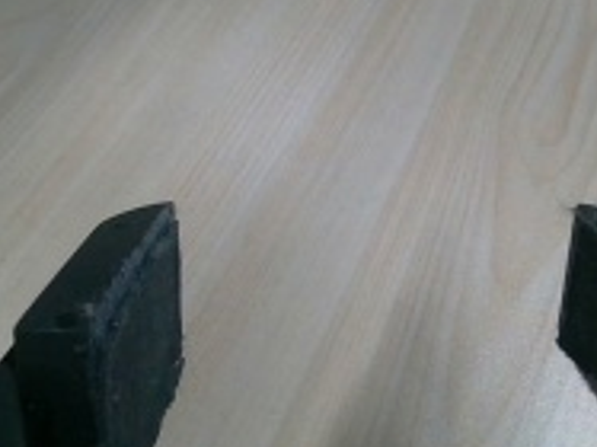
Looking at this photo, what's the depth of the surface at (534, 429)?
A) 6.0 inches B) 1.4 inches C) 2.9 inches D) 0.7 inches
A
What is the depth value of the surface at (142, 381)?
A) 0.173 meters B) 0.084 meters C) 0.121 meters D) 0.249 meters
B
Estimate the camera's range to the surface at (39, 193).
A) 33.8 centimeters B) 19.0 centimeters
B
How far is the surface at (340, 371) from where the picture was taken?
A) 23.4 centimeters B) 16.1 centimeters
B
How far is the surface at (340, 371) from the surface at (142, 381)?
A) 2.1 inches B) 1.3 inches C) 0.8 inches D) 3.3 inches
D
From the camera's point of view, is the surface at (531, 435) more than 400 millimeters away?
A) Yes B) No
B
